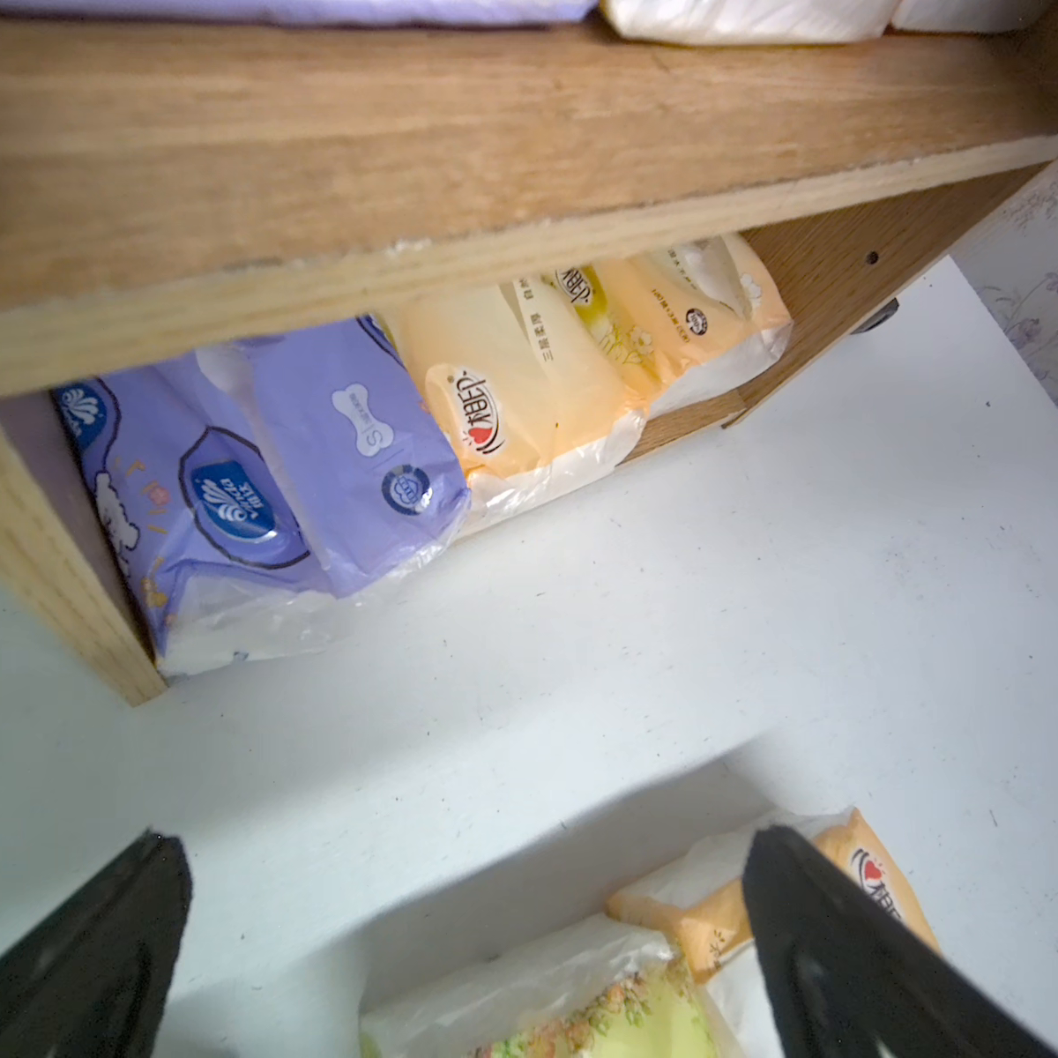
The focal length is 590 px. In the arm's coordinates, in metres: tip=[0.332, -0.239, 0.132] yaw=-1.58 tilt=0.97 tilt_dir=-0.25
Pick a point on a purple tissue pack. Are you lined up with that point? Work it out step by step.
Purple tissue pack: pixel (266, 457)
Where the gripper would land if lowered straight down: (353, 844)
Error right in the image ≈ -0.044 m
Error up in the image ≈ 0.088 m
Image right, in the arm's axes = (cos(yaw), sin(yaw)) = (cos(-1.58), sin(-1.58)) = (-0.009, -1.000)
Image up, in the arm's axes = (-sin(yaw), cos(yaw)) = (1.000, -0.009)
Move = error right × image right + error up × image up = -0.044 × (-0.009, -1.000) + 0.088 × (1.000, -0.009) = (0.088, 0.043) m
Target = tip + move = (0.332, -0.239) + (0.088, 0.043) = (0.420, -0.196) m
Distance to move = √(0.088² + 0.043²) = 0.098 m
Lined up (within 0.02 m)? 0.098 ≥ 0.02, so no
